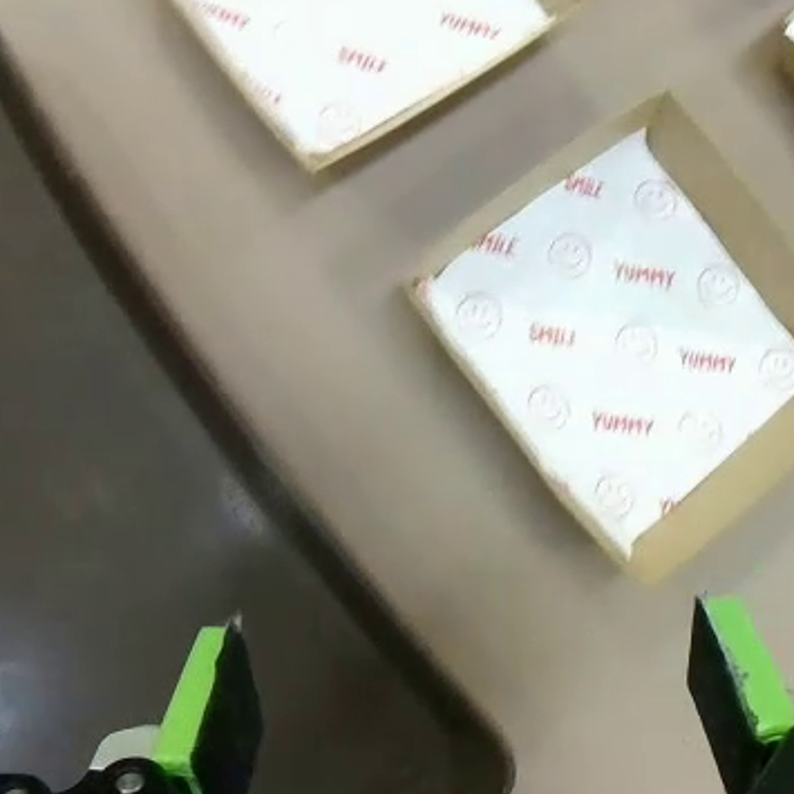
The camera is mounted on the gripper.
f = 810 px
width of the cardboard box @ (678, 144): 13.1 cm
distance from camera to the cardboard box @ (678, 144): 30.8 cm
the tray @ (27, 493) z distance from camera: 27.6 cm
